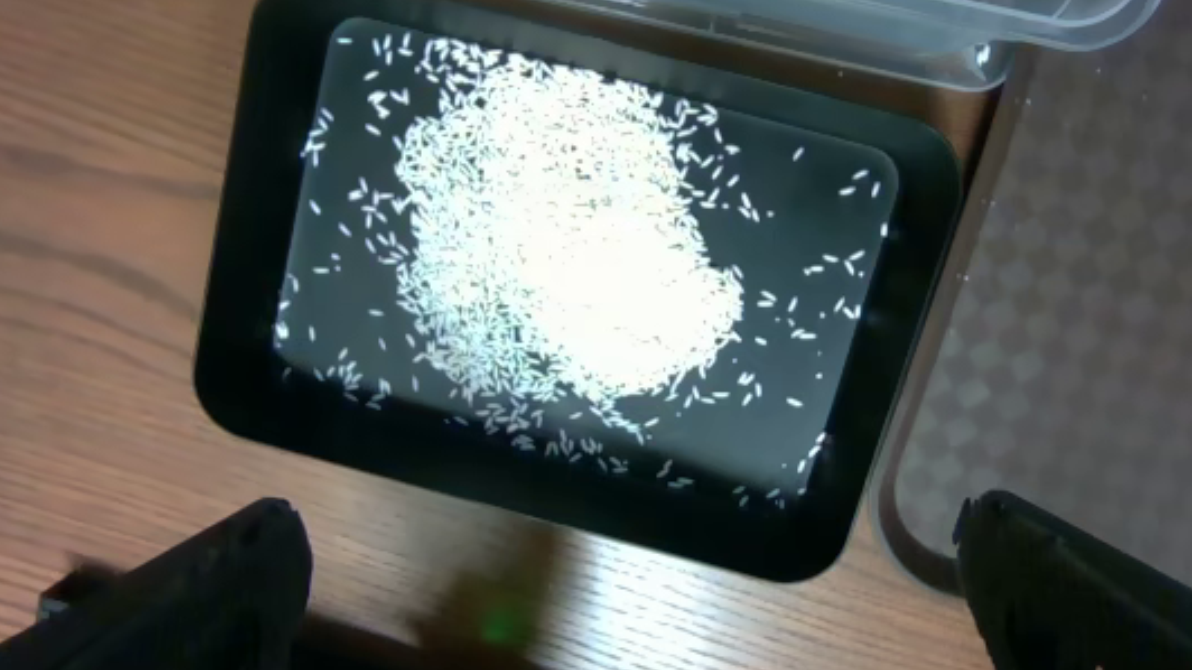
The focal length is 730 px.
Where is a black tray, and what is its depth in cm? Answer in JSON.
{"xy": [771, 541], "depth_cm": 31.3}
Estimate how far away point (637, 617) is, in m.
0.338
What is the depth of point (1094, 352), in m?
0.306
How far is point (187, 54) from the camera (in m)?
0.314
